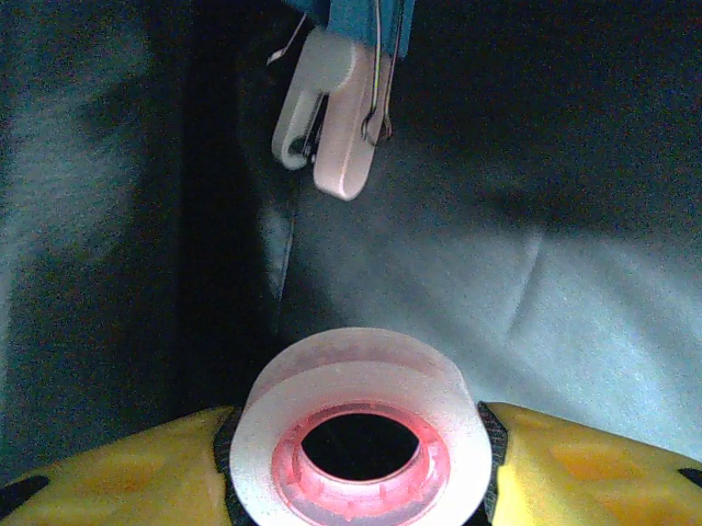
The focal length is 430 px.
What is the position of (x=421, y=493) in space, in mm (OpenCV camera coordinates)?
(14, 47, 86)

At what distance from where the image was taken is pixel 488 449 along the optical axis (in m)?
0.08

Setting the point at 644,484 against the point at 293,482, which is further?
the point at 293,482

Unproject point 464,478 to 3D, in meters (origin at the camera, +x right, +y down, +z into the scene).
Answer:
(0.021, 0.042, 0.082)

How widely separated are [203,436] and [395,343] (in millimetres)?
39

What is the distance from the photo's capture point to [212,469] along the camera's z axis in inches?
2.94

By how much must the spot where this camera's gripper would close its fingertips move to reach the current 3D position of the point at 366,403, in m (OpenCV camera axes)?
(0.001, -0.009, -0.013)

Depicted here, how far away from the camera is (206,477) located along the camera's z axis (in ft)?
0.23

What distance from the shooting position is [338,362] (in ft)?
0.26

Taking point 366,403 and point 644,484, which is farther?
point 366,403

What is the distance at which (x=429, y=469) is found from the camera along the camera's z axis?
0.09 metres

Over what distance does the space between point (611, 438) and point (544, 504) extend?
1.9 cm

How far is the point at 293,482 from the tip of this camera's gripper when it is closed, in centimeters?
1.8

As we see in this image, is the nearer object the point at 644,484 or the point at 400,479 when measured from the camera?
the point at 644,484

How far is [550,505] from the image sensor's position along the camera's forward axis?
2.38 inches

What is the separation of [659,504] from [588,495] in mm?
11

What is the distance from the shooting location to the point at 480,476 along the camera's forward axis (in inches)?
3.22

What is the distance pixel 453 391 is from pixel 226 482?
0.153ft

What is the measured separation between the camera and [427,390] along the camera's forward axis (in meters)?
0.08

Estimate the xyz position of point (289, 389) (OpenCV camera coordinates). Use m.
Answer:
(-0.012, 0.023, 0.079)

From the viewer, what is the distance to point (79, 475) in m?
0.06

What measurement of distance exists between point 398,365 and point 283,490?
0.04 m

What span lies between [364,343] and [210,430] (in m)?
0.03
